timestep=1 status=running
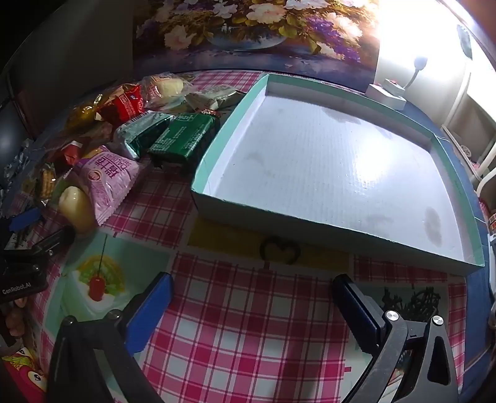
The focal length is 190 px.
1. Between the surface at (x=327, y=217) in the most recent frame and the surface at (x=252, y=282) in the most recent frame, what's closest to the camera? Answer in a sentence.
For the surface at (x=327, y=217) in the most recent frame versus the surface at (x=252, y=282) in the most recent frame, closer to the camera is the surface at (x=252, y=282) in the most recent frame.
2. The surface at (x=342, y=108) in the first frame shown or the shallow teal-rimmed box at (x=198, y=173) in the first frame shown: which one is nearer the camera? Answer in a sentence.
Measured from the camera, the closer of the surface at (x=342, y=108) in the first frame shown and the shallow teal-rimmed box at (x=198, y=173) in the first frame shown is the shallow teal-rimmed box at (x=198, y=173) in the first frame shown.
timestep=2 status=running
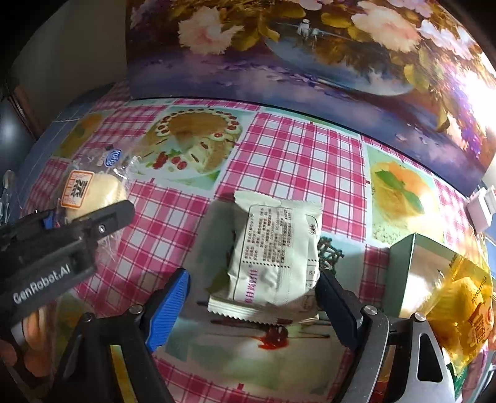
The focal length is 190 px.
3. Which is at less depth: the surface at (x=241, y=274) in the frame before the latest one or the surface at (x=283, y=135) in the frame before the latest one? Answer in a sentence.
Between the surface at (x=241, y=274) in the frame before the latest one and the surface at (x=283, y=135) in the frame before the latest one, the lens is nearest to the surface at (x=241, y=274) in the frame before the latest one.
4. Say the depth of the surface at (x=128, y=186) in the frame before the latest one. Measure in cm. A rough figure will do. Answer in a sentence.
The photo places the surface at (x=128, y=186) in the frame before the latest one at a depth of 13 cm.
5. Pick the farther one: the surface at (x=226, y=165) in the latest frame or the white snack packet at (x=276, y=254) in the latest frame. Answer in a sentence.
Between the white snack packet at (x=276, y=254) in the latest frame and the surface at (x=226, y=165) in the latest frame, the one that lies farther from the camera is the surface at (x=226, y=165) in the latest frame.
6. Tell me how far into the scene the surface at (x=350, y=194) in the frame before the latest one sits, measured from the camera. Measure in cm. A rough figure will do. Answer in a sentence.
The camera sees the surface at (x=350, y=194) in the frame before the latest one at a depth of 14 cm.
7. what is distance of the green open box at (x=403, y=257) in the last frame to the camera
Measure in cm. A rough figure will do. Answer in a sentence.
The camera is separated from the green open box at (x=403, y=257) in the last frame by 10 cm.
